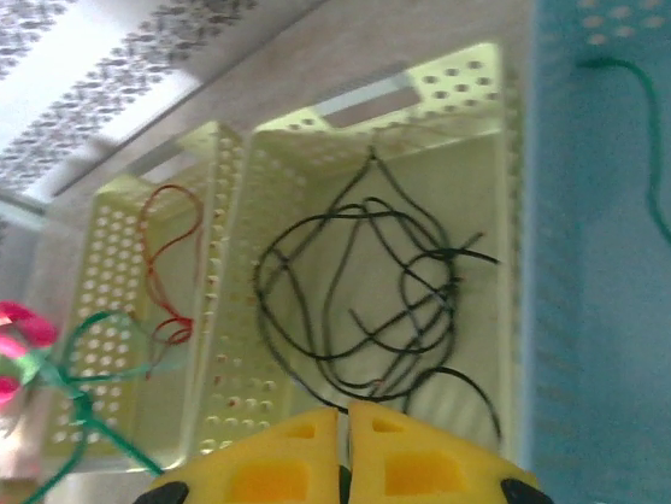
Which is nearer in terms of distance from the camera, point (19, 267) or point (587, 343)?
point (587, 343)

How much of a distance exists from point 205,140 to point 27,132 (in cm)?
43.9

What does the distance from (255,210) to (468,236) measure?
0.165 m

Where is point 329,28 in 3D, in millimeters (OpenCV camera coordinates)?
(-7, -242, 510)

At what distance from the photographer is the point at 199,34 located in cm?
58.2

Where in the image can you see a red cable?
(181, 321)

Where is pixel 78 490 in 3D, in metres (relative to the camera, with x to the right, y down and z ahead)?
(-0.276, 0.256, 0.503)

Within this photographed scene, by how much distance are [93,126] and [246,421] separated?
569mm

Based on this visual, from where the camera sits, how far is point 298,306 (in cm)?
39.6

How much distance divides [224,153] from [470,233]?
8.81 inches

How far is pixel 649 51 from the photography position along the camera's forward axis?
0.292 meters

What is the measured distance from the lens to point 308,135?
38.2 centimetres

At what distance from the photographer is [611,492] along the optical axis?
0.767ft

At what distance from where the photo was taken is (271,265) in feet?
1.255

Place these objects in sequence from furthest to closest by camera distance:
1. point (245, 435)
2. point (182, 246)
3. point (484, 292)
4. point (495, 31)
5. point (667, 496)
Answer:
point (182, 246)
point (495, 31)
point (245, 435)
point (484, 292)
point (667, 496)

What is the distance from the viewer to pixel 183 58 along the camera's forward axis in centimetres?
61.1

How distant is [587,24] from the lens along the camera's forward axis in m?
0.287

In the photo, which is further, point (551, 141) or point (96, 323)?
point (96, 323)
